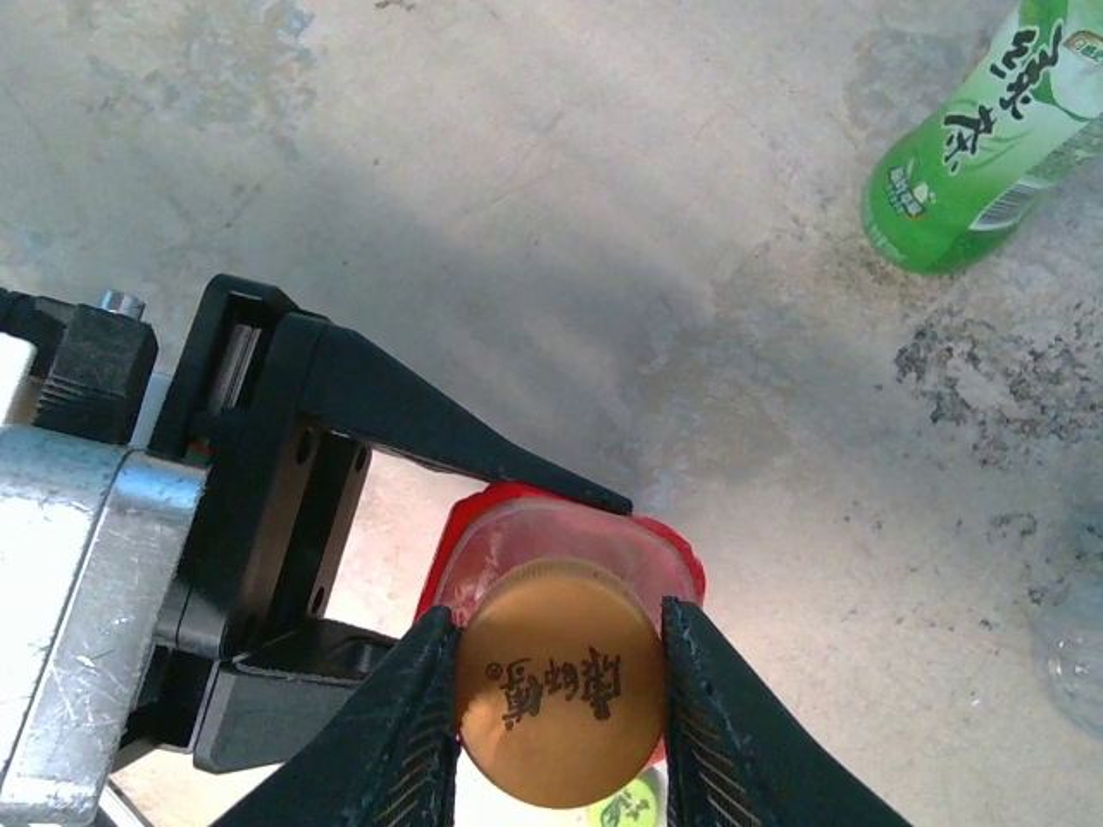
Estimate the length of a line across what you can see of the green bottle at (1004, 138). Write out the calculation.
Physical span: about 5.0 cm
Opposite edges: (954, 93), (1055, 183)
Span in the image = sqrt((1055 - 954)^2 + (183 - 93)^2) = 135 px
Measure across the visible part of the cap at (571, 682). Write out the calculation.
Physical span: about 2.7 cm
Opposite edges: (457, 682), (664, 682)
Span in the image = 664 - 457 = 207 px
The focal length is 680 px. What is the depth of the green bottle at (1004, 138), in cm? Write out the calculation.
Depth = focal length * physical span / span in the image = 680 * 5.0 / 135 = 25.2 cm
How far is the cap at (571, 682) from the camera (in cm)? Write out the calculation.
Depth = focal length * physical span / span in the image = 680 * 2.7 / 207 = 8.9 cm
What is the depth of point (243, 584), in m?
0.13
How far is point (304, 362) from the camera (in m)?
0.14
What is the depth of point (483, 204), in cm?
34.3
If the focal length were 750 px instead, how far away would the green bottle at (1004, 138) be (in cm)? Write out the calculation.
Depth = focal length * physical span / span in the image = 750 * 5.0 / 135 = 27.8 cm
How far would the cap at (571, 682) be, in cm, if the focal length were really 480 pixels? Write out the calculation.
Depth = focal length * physical span / span in the image = 480 * 2.7 / 207 = 6.3 cm
